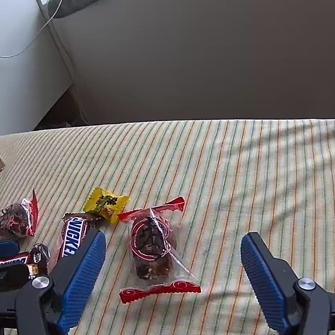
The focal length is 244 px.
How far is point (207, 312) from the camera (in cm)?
14.5
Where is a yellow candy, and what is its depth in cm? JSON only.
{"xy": [107, 204], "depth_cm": 21.3}
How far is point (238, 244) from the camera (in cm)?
17.3
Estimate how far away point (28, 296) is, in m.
0.063
